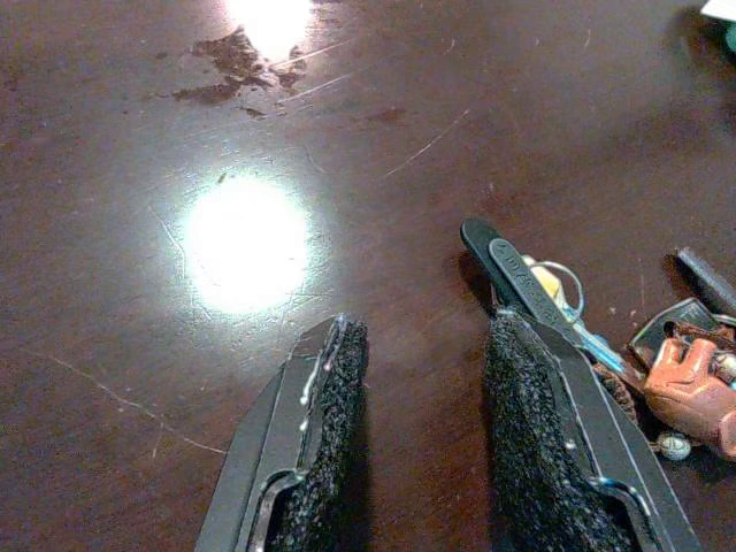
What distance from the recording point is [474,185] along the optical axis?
0.14 m

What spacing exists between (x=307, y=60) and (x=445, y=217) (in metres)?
0.07

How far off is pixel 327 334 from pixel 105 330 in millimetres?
56

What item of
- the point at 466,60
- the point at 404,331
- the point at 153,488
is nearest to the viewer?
the point at 153,488

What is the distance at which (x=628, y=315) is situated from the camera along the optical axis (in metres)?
0.13

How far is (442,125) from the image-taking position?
0.482 ft

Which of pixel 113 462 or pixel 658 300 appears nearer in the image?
pixel 113 462

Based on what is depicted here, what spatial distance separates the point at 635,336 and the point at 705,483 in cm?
3.7

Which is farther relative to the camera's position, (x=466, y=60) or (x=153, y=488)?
(x=466, y=60)

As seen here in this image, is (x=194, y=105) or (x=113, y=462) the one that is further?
(x=194, y=105)

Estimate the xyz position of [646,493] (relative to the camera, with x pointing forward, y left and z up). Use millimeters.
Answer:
(61, -36, -29)

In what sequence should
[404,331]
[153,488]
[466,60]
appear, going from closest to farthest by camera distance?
[153,488]
[404,331]
[466,60]

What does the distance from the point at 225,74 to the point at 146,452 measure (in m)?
0.11

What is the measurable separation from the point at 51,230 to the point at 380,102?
9.9cm

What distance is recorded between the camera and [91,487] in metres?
0.10

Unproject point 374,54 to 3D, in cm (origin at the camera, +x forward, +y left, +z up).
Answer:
(15.5, -0.1, 7.4)

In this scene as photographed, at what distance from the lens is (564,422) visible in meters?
0.07

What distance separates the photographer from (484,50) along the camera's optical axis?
0.530ft

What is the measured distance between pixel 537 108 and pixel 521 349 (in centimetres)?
9.9

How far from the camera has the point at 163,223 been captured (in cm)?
12.3

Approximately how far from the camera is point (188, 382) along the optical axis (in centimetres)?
10.8

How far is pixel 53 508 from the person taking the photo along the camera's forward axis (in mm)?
95

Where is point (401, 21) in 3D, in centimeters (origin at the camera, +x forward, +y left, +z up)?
(16.2, -1.0, 8.9)
